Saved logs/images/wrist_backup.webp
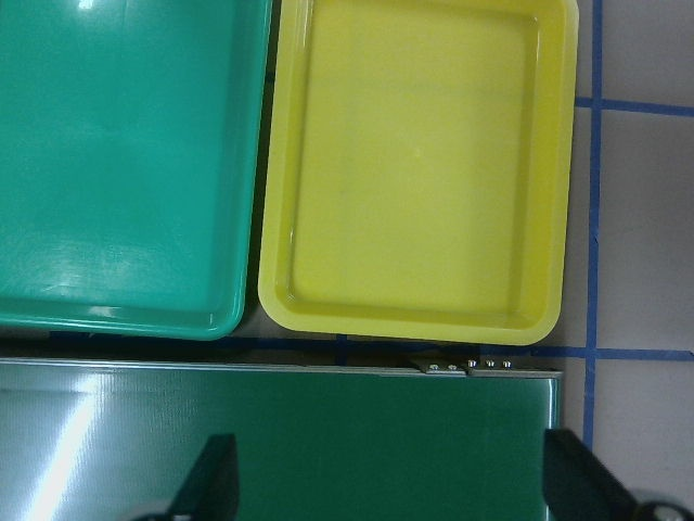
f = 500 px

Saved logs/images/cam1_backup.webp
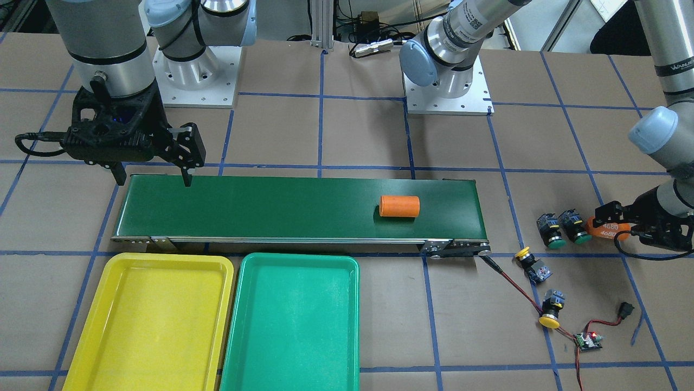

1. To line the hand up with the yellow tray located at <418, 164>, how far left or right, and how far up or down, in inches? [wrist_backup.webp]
Right: 2 in, then up: 4 in.
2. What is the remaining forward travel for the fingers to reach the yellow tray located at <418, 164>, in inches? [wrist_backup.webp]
12 in.
